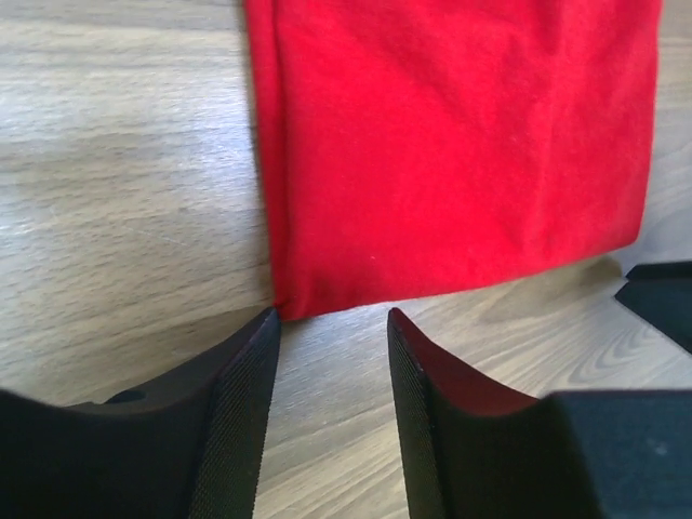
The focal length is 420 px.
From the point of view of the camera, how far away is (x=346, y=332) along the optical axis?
17.0cm

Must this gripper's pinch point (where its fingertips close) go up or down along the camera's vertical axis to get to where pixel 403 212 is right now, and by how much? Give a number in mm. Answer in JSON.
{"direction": "up", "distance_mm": 39}

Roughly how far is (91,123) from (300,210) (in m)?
0.065

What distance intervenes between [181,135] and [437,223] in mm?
101

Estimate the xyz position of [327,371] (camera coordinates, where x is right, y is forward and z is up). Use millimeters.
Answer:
(-9, 168, -42)

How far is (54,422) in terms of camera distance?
4.2 centimetres

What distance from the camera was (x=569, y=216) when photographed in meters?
0.218

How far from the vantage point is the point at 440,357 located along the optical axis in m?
0.098

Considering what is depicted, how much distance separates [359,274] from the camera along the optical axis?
0.514ft

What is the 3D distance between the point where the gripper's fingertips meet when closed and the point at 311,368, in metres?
0.028

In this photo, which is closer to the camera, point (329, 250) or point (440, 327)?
point (329, 250)

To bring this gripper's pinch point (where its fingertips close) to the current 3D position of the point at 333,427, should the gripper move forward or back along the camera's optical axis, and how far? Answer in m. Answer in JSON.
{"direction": "forward", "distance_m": 0.025}

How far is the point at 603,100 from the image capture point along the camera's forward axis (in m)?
0.217

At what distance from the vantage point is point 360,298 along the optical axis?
0.160m

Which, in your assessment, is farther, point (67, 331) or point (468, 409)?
point (67, 331)

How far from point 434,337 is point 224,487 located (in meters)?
0.128

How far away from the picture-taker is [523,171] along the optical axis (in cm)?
19.3

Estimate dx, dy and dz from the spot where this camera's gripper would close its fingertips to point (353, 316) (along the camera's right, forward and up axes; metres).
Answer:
(0.008, 0.022, -0.002)

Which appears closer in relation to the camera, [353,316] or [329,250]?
[329,250]

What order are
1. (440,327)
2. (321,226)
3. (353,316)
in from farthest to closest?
1. (440,327)
2. (353,316)
3. (321,226)

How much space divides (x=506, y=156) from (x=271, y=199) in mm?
109

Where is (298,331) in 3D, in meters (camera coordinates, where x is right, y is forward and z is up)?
(-0.019, 0.159, -0.025)

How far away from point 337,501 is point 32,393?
125mm

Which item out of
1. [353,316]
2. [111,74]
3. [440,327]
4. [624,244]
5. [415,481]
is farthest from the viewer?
[624,244]

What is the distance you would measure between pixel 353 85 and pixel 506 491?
13.4cm

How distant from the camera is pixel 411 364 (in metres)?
0.096

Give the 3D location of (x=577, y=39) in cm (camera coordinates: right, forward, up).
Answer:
(10.9, 20.0, 10.8)
